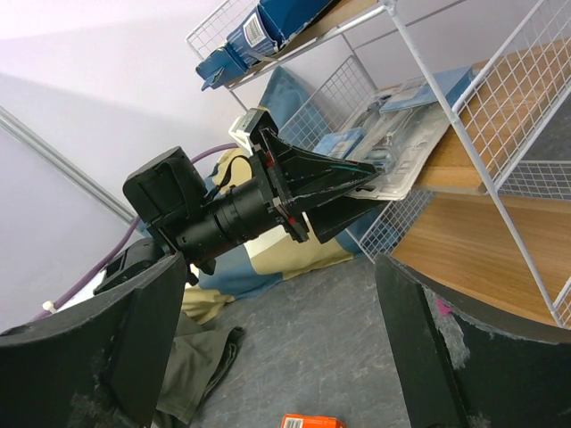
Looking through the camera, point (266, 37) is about 24 cm away.
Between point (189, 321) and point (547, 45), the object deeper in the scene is point (189, 321).
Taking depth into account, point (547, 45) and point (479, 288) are 31 cm apart.
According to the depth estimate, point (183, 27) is 71 cm from the camera.
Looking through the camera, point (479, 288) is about 47 cm away.
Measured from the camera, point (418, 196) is 68 cm away.
